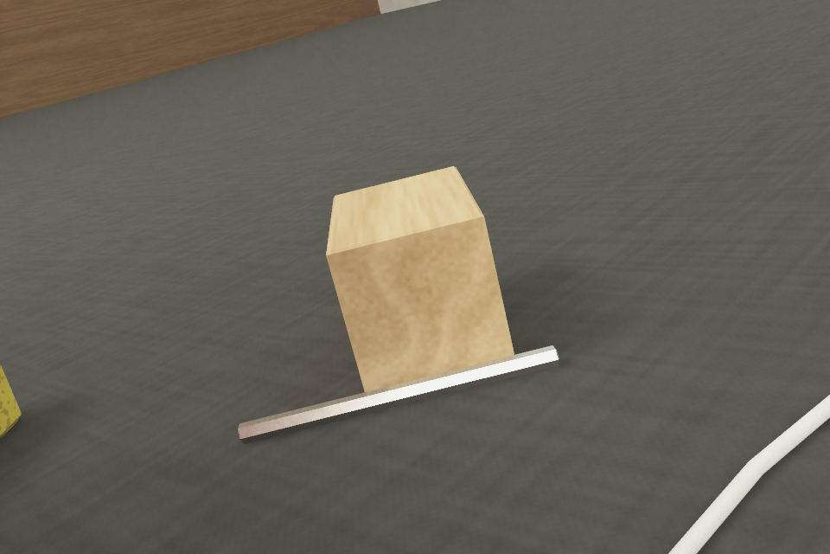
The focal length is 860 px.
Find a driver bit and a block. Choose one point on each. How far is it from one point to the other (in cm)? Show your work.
Driver bit: pixel (399, 395), depth ≈ 21.5 cm
Block: pixel (416, 279), depth ≈ 21.3 cm
Offset across the image ≈ 2.9 cm
Depth offset = 21.5 − 21.3 = 0.2 cm
Distance = √(offset across the image² + depth offset²) = √(2.9² + 0.2²) = 2.9 cm
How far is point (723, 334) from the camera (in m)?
0.212
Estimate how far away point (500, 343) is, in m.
0.220
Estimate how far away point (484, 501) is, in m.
0.169
